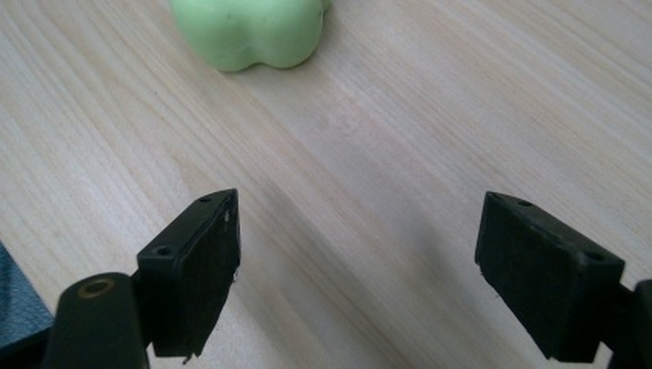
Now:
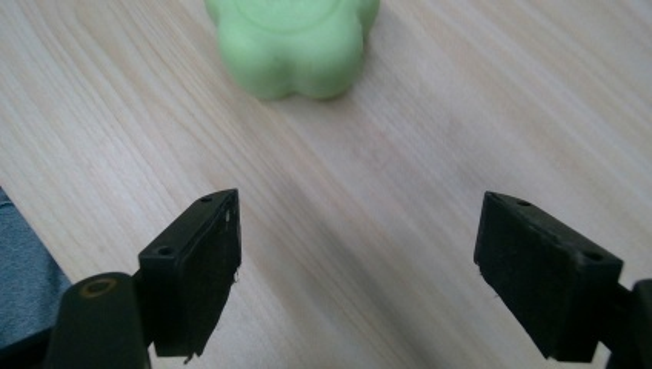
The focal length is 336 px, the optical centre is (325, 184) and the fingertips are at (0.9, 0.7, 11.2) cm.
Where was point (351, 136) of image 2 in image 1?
[319, 103]
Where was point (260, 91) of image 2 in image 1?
[221, 60]
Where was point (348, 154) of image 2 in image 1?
[316, 122]
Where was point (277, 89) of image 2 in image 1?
[237, 55]
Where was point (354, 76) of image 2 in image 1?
[316, 40]
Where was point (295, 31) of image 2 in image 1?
out of view
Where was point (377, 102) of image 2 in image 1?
[344, 69]
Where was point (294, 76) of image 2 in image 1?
[251, 37]
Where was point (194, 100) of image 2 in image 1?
[157, 79]
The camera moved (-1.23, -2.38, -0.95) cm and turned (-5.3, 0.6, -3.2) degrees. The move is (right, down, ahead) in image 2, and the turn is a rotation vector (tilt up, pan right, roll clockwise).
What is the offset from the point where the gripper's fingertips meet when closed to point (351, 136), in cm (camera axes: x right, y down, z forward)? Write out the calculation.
Match in image 1: (319, 103)
Lens distortion: small
Without the rotation = (319, 103) rotated by (5.3, -0.6, 3.2) degrees = (321, 69)
Parallax in y = 69 - 136 = -67 px
Pixels from centre = 69 - 184 = -115 px
Depth = (focal length × move down - pixels from centre × move ahead) / parallax = (336 × (-2.38) - (-115) × (-0.95)) / (-67) = (-799.68 - 109.25) / (-67) = -908.93 / (-67) = 13.6 cm
Right of the camera = (x - centre x) × depth / focal length = (351 - 325) × 13.6 / 336 = 1.1 cm
Down from the camera = (y - centre y) × depth / focal length = (136 - 184) × 13.6 / 336 = -1.9 cm
Offset = (right, down, depth) - fingertips = (1.1, -1.9, 13.6) - (0.9, 0.7, 11.2) = (0.2, -2.6, 2.4) cm
Would the fingertips close on that exact spot? no
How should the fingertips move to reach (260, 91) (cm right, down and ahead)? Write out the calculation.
Match in image 1: (221, 60)
Lens distortion: small
Without the rotation = (221, 60) rotated by (5.3, -0.6, 3.2) degrees = (221, 17)
Parallax in y = 17 - 91 = -74 px
Pixels from centre = 17 - 184 = -167 px
Depth = (focal length × move down - pixels from centre × move ahead) / parallax = (336 × (-2.38) - (-167) × (-0.95)) / (-74) = (-799.68 - 158.65) / (-74) = -958.33 / (-74) = 13.0 cm
Right of the camera = (x - centre x) × depth / focal length = (260 - 325) × 13.0 / 336 = -2.5 cm
Down from the camera = (y - centre y) × depth / focal length = (91 - 184) × 13.0 / 336 = -3.6 cm
Offset = (right, down, depth) - fingertips = (-2.5, -3.6, 13.0) - (0.9, 0.7, 11.2) = (-3.4, -4.3, 1.8) cm
Would the fingertips close on that exact spot? no
